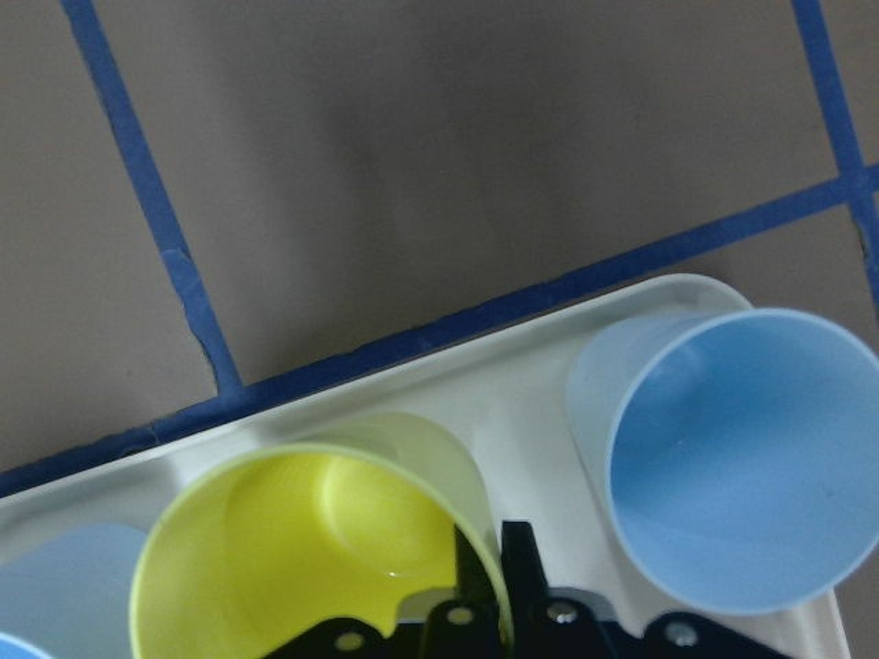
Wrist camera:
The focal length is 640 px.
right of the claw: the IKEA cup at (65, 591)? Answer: No.
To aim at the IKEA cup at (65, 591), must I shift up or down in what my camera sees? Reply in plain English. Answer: It has to go down to point at the IKEA cup at (65, 591).
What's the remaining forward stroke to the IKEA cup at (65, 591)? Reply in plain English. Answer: I'd say 8 mm.
